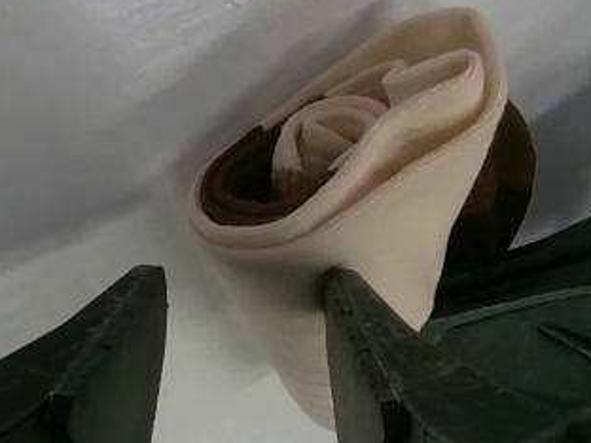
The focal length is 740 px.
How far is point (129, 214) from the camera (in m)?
0.166
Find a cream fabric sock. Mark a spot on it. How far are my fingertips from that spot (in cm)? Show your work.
Where the fingertips would meet: pixel (243, 278), depth ≈ 14.9 cm
Cream fabric sock: pixel (391, 129), depth ≈ 14.1 cm
Ahead = object depth − fingertip depth = 14.1 − 14.9 = -0.8 cm
Right of the fingertips ≈ 2.8 cm
Down from the fingertips ≈ -2.9 cm
Straight-line distance = √(ahead² + right² + down²) = √((-0.8)² + 2.8² + (-2.9)²) = 4.1 cm
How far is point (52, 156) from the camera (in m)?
0.149
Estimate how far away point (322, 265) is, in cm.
14.6
